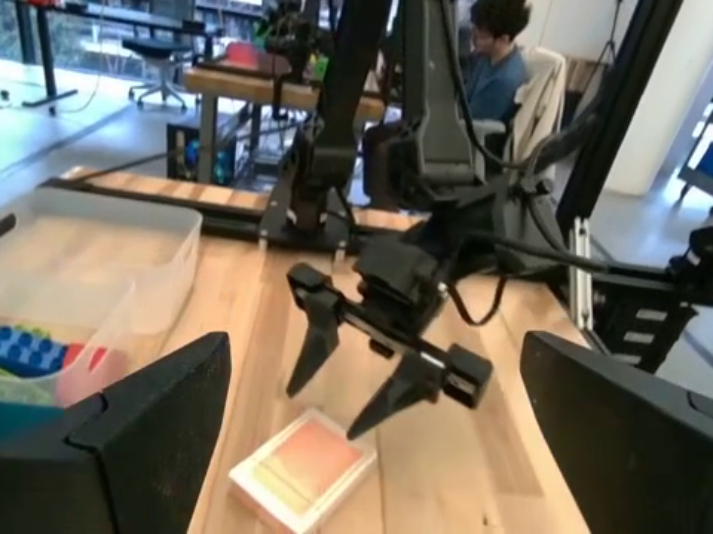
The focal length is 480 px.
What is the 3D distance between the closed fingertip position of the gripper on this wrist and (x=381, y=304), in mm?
270

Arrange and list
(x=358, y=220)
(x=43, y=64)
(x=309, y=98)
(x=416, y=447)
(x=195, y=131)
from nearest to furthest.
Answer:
(x=416, y=447)
(x=358, y=220)
(x=309, y=98)
(x=195, y=131)
(x=43, y=64)

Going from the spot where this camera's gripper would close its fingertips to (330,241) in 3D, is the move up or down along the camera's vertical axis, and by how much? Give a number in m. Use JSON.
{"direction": "up", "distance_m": 0.056}

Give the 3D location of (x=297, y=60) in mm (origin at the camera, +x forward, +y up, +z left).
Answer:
(1831, 790, 225)

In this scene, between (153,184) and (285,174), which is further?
(153,184)

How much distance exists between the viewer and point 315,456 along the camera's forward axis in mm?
353

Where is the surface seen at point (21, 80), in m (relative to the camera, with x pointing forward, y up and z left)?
(4.356, 1.741, 3.129)

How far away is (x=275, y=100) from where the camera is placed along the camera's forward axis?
181.4cm

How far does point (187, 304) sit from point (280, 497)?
10.48 inches

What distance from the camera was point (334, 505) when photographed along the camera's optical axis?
1.079ft

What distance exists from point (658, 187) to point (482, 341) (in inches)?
176.96

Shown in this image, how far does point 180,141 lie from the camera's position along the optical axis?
8.119 ft

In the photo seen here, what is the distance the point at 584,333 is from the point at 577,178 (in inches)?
7.98

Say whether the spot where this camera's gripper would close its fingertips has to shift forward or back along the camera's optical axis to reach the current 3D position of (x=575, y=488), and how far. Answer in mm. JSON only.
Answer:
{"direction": "back", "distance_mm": 20}

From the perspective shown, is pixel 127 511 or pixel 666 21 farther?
pixel 666 21

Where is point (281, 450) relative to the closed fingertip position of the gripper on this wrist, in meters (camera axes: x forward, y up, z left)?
(0.242, -0.115, 0.062)

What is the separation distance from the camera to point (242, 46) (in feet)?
6.771

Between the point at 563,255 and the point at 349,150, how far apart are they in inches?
12.75

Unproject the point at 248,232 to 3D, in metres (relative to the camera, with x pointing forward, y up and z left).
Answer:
(0.668, 0.049, 0.151)

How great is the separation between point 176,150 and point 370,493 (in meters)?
2.451

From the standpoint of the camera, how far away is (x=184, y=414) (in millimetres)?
79

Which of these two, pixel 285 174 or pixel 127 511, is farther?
pixel 285 174

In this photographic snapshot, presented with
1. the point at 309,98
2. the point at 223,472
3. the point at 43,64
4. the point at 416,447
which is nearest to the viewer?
the point at 223,472

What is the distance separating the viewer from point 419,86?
0.401m

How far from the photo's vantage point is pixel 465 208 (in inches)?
15.02

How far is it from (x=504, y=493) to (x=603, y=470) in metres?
0.337

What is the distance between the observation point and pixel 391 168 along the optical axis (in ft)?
1.367
